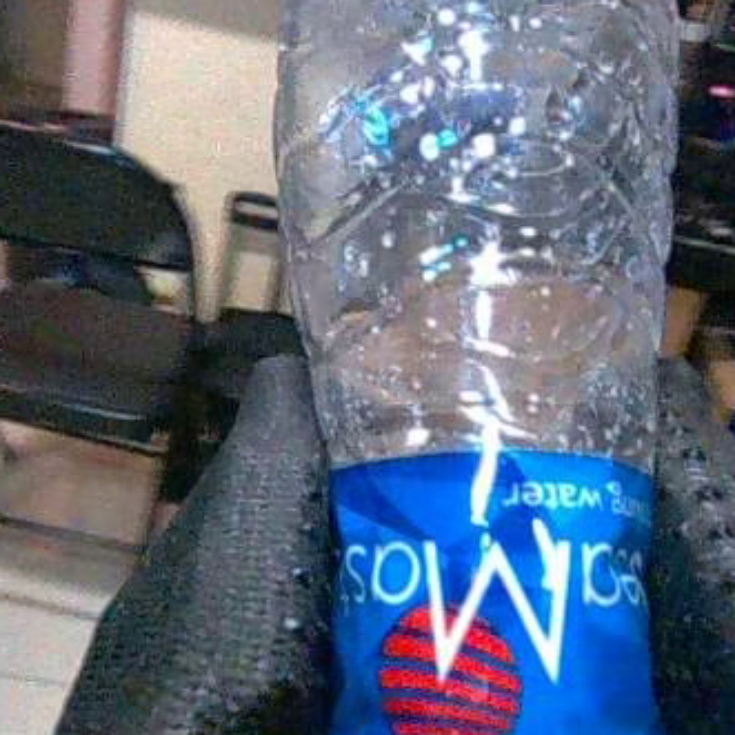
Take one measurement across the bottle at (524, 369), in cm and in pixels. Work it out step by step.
Actual size ≈ 3.0 cm
Endpoints: (311, 368), (653, 371)
Apparent size = sqrt((653 - 311)^2 + (371 - 368)^2) = 342 px
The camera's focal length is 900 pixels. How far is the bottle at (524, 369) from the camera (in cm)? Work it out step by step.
Depth = focal length * actual size / apparent size = 900 * 3.0 / 342 = 7.9 cm
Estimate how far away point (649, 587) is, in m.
0.072
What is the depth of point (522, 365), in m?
0.074
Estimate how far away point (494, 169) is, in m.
0.082
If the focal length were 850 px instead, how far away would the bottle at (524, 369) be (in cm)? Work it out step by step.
Depth = focal length * actual size / apparent size = 850 * 3.0 / 342 = 7.5 cm
